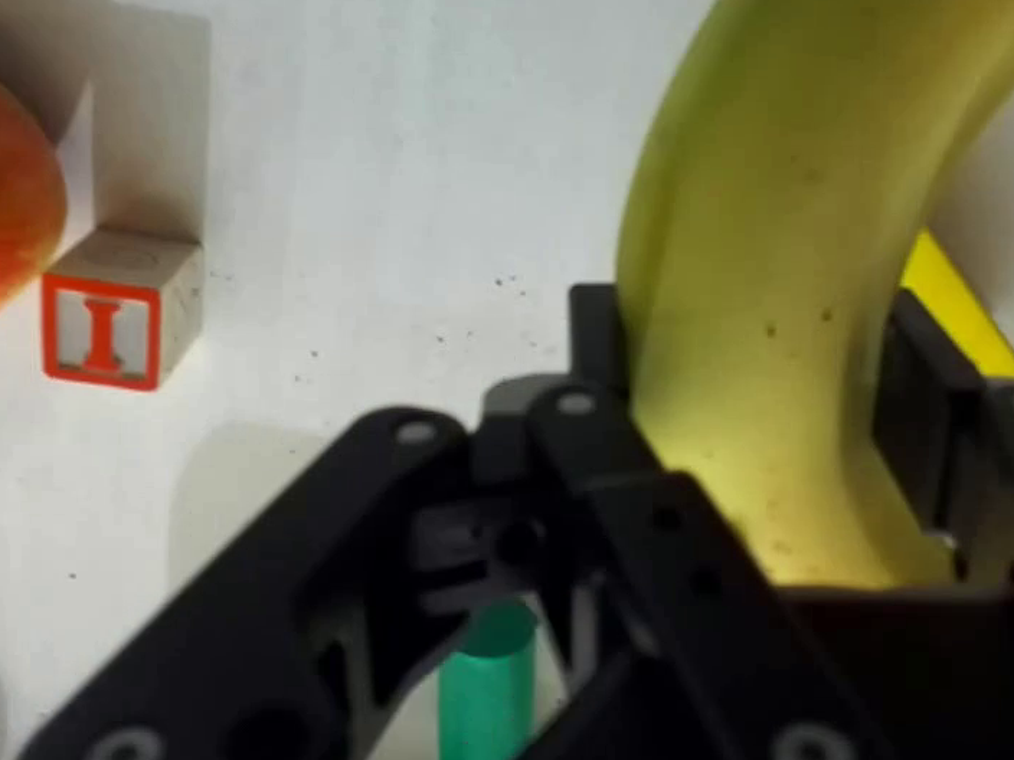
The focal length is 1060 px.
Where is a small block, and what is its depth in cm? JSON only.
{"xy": [124, 287], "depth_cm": 25.7}
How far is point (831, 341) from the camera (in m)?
0.146
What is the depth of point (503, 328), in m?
0.292
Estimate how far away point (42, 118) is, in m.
0.273
